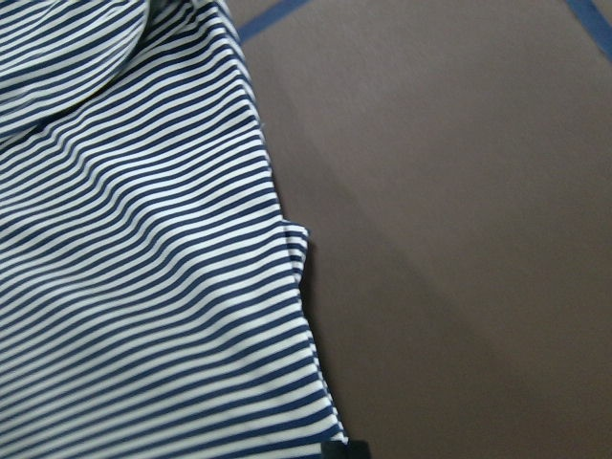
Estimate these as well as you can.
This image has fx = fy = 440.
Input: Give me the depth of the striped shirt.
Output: approx. 23.8 cm
